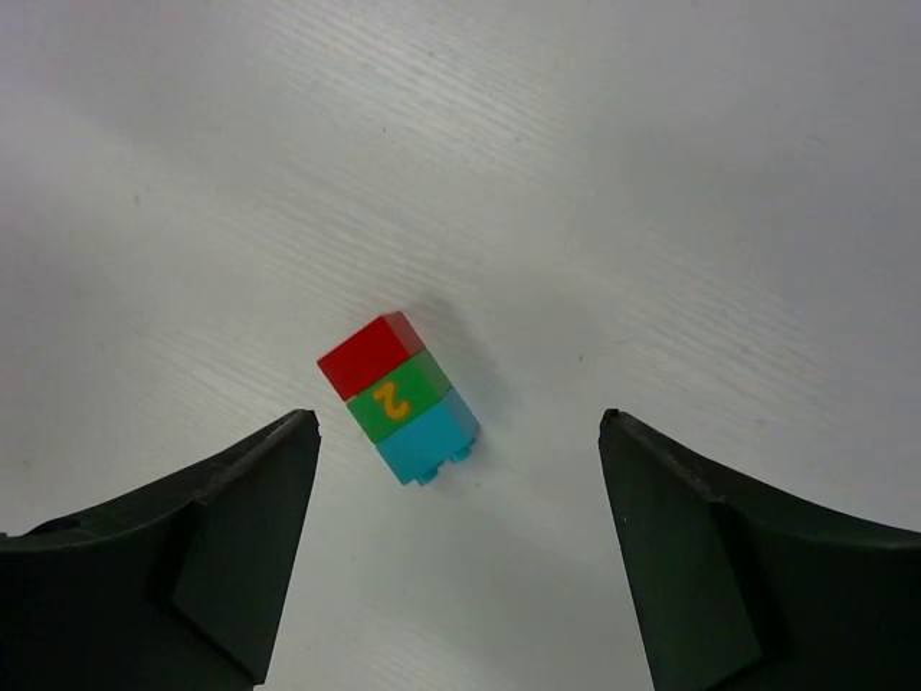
Is the small red square plastic brick at column 389, row 341 too wide to fit in the gripper, which opens to 5 cm? True or false?
Answer:
false
How far should the small red square plastic brick at column 389, row 341 move left/right, up/down and forward/back, in the camera's frame, to reach where the green brick at column 418, row 385 is? [cm]
Answer:
1.0 cm right, then 1.6 cm down, then 0.0 cm forward
Express, in the camera's frame, the shift needed to bring the blue brick at column 439, row 435 to the location of the small red square plastic brick at column 389, row 341: left/right, up/down, forward/back. [cm]
Answer:
1.8 cm left, then 3.4 cm up, then 0.1 cm back
